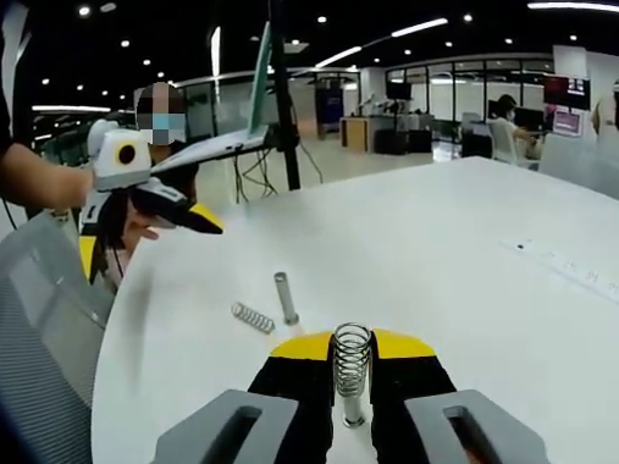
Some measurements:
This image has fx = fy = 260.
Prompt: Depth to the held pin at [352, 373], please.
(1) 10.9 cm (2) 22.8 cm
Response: 1

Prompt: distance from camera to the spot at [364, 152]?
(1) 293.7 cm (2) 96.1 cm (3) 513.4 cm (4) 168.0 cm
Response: 3

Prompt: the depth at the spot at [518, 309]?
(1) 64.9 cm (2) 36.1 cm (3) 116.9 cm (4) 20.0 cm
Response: 4

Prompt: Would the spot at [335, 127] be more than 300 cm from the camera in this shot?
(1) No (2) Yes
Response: 2

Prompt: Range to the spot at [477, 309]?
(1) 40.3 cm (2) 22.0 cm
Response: 2

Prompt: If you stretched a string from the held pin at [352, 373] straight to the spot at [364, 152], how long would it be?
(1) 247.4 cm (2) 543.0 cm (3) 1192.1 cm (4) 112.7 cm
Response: 2

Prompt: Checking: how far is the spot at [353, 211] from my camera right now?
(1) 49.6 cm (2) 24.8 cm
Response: 1

